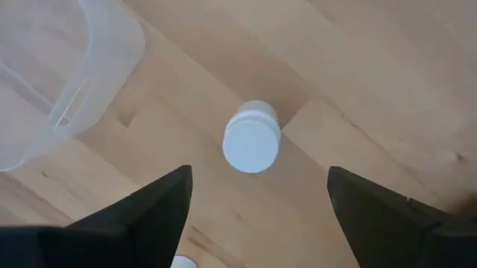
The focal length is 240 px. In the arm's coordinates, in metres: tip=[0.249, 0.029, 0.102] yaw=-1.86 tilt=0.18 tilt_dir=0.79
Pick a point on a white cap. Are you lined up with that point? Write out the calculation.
White cap: pixel (252, 139)
Where the gripper would land: (265, 141)
Offset right in the picture ≈ -0.009 m
Offset up in the picture ≈ 0.001 m
Picture right, in the arm's axes = (cos(yaw), sin(yaw)) = (cos(-1.86), sin(-1.86)) = (-0.285, -0.958)
Picture up, in the arm's axes = (-sin(yaw), cos(yaw)) = (0.958, -0.285)
Move = offset right * picture right + offset up * picture up = -0.009 * (-0.285, -0.958) + 0.001 * (0.958, -0.285) = (0.004, 0.008) m
Goal = tip + move = (0.249, 0.029) + (0.004, 0.008) = (0.253, 0.037) m
Distance to move = sqrt(0.004^2 + 0.008^2) = 0.009 m
Lined up (within 0.02 m)? 0.009 < 0.02, so yes
